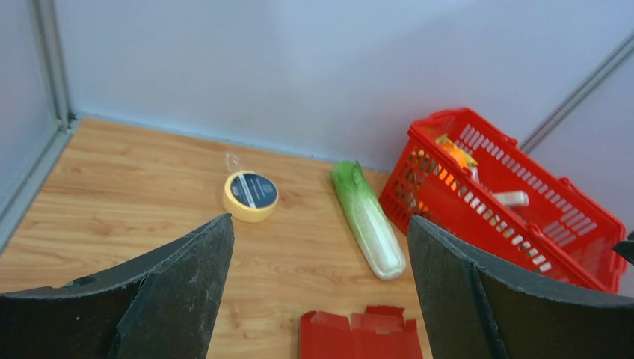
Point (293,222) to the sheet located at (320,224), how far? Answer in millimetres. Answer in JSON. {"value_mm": 61}
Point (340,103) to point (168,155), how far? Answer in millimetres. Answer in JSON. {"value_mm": 408}
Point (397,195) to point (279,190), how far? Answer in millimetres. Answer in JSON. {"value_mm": 274}
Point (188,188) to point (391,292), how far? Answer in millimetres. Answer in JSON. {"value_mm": 457}
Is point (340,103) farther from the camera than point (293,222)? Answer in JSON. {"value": true}
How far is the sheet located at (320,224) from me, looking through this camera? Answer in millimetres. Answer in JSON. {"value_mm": 704}
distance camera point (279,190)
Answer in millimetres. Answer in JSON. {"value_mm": 733}
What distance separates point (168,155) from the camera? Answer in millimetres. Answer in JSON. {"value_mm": 683}
